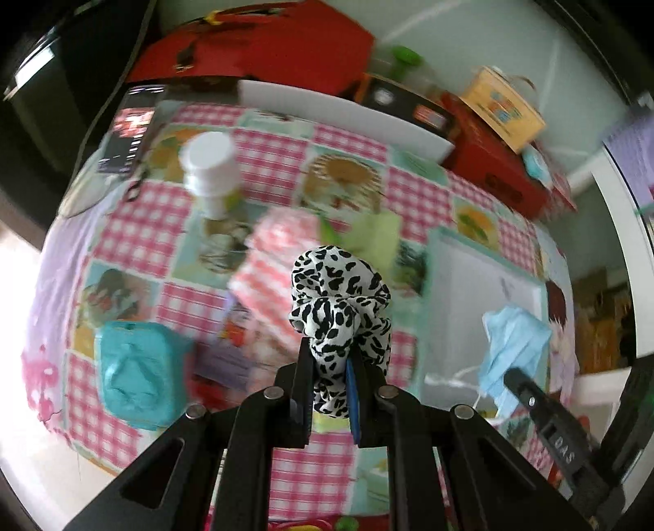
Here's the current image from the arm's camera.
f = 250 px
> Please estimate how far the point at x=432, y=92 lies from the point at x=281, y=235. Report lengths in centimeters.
63.6 centimeters
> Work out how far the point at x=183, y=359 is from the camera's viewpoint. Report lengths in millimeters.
169 millimeters
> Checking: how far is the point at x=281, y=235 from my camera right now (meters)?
0.246 meters
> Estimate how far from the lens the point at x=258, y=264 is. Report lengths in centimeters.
22.7 centimeters
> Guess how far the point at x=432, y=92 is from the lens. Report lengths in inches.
19.7 inches
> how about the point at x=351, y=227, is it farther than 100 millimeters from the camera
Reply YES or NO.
YES
